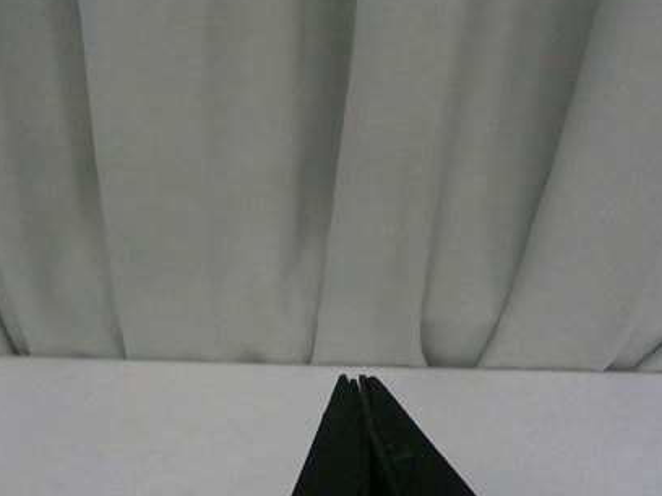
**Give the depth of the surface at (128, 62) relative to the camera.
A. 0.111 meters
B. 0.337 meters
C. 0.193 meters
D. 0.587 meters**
B

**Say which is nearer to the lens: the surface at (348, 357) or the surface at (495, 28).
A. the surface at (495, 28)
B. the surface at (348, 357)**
A

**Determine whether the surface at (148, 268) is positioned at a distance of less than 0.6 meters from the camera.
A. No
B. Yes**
B

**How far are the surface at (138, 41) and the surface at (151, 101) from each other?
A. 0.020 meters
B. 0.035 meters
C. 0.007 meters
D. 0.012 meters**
B

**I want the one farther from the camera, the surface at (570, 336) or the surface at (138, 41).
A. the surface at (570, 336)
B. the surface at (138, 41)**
A

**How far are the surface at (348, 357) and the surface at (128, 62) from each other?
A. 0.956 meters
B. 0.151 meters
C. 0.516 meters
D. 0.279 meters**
D

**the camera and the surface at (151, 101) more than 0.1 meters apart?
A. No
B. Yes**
B

